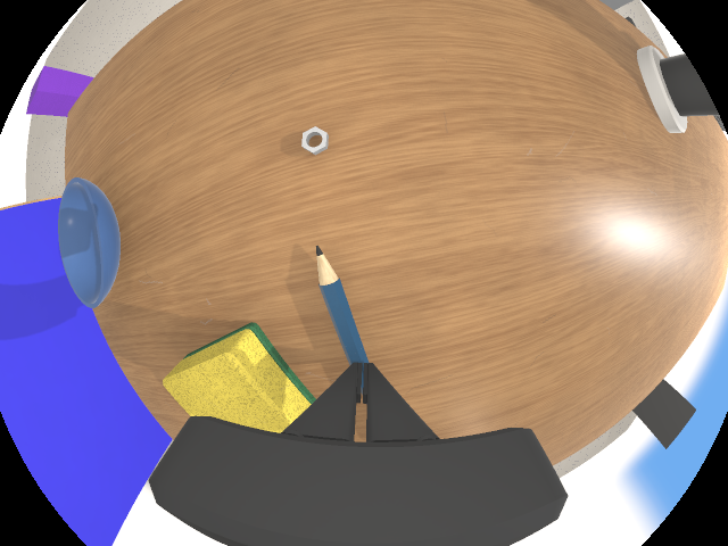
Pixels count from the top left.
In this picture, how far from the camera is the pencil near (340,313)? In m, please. 0.099 m
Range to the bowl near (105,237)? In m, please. 0.072 m
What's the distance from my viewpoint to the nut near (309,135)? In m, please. 0.084 m
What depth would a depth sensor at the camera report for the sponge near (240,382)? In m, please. 0.086 m
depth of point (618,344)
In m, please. 0.122 m
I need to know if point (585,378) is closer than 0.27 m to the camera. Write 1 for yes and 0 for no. 1
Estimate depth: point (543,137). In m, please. 0.083 m
